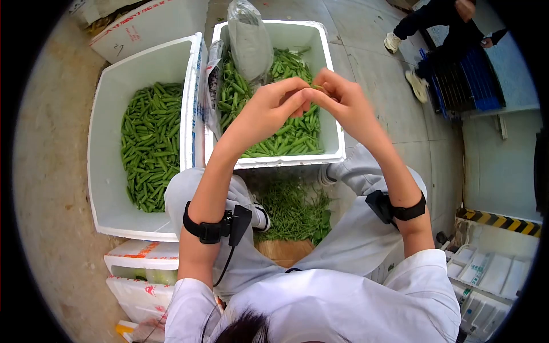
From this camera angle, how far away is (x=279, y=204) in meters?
0.676

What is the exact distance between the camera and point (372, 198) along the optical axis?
0.949 feet

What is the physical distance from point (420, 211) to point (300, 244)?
53.5cm

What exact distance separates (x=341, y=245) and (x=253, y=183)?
0.439m

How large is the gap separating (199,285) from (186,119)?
0.359 m

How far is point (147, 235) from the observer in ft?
1.105

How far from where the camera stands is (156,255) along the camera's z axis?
0.389 m

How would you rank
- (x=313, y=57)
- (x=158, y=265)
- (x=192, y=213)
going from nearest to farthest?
(x=192, y=213)
(x=158, y=265)
(x=313, y=57)

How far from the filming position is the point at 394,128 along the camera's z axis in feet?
2.689

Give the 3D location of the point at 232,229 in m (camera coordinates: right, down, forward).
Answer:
(-0.075, 0.091, 0.263)

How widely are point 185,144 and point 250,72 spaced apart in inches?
15.31

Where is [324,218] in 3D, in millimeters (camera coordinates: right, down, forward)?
(191, 200, 729)

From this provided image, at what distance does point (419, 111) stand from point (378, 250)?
107.5 cm

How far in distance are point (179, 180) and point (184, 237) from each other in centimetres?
10.5

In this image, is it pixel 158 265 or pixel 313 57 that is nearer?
pixel 158 265

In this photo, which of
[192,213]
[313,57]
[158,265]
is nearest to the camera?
[192,213]

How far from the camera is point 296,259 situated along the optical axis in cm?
54.7

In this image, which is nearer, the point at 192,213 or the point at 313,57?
the point at 192,213

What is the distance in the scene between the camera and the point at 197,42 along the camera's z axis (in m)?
0.353

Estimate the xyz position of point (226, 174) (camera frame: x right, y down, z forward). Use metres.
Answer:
(-0.068, 0.003, 0.217)

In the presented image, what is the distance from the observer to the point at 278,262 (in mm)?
514

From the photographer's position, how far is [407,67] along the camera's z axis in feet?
2.769
